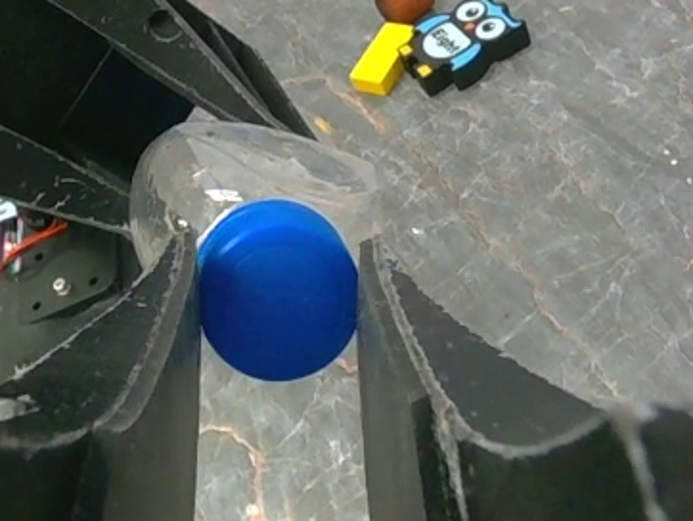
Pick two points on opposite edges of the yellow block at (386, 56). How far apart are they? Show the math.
True size ≈ 5.3 cm
Edge pixels: (363, 91), (408, 24)
Size in pixels = √((408 − 363)² + (91 − 24)²) = 81 px
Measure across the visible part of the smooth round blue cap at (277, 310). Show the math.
True size ≈ 3.1 cm
Edge pixels: (277, 200), (277, 380)
Size in pixels = 380 − 200 = 180 px
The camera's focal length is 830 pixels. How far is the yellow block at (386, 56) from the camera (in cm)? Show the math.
Depth = focal length × true size ÷ size in pixels = 830 × 5.3 ÷ 81 = 54.3 cm
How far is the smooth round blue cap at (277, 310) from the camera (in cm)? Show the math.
Depth = focal length × true size ÷ size in pixels = 830 × 3.1 ÷ 180 = 14.3 cm
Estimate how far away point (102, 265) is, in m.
0.505
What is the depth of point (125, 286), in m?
0.500
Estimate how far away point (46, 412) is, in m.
0.073
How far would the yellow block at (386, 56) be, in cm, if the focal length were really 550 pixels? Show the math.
Depth = focal length × true size ÷ size in pixels = 550 × 5.3 ÷ 81 = 36.0 cm
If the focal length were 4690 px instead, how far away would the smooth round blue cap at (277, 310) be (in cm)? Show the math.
Depth = focal length × true size ÷ size in pixels = 4690 × 3.1 ÷ 180 = 80.8 cm
